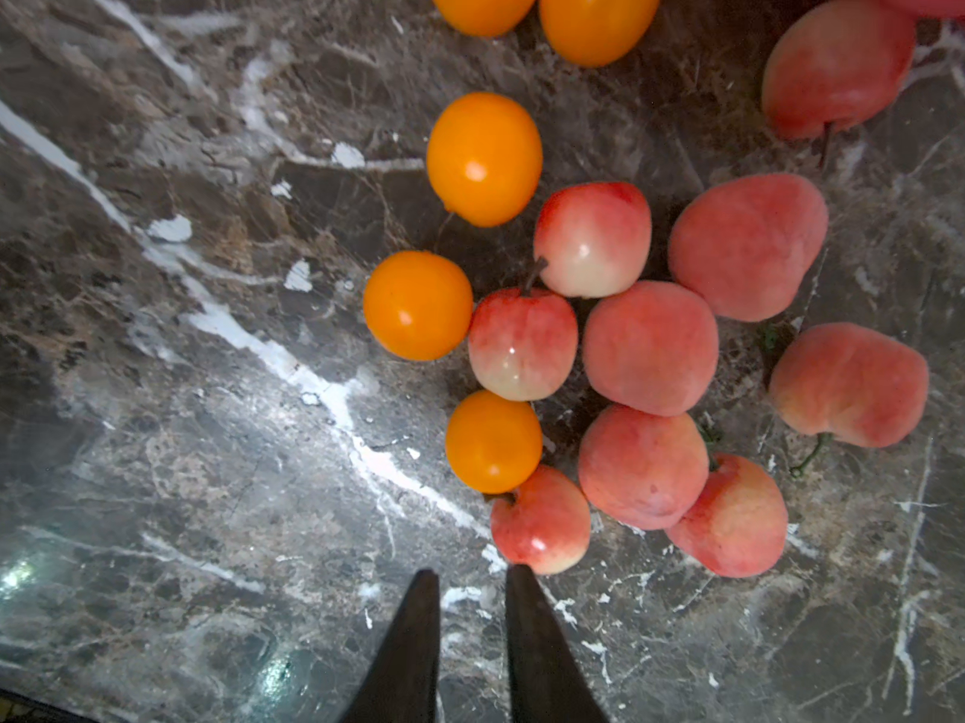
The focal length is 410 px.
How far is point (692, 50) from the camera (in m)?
0.14
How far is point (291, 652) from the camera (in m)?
0.17
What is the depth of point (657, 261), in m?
0.15
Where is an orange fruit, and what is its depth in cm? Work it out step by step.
Location: (484, 152)
Edges: (433, 127), (536, 188)
Span in pixels = √((536 − 433)² + (188 − 127)²) = 120 px
Real span ≈ 3.2 cm
Depth = focal length × real span ÷ span in pixels = 410 × 3.2 ÷ 120 = 10.9 cm
